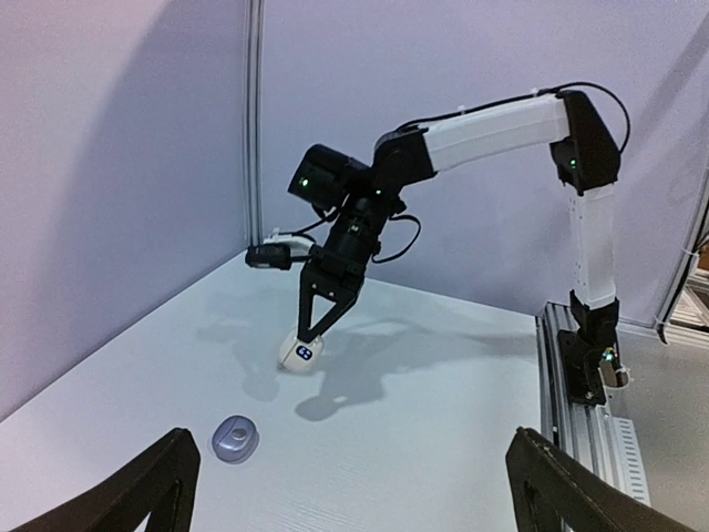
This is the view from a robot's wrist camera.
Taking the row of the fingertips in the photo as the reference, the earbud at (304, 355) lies above it.
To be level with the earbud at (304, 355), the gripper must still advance 11.3 inches.
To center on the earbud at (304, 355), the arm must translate left.
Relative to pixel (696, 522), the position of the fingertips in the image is higher.
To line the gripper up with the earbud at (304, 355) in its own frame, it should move 2.3 inches to the left and 7.8 inches down.
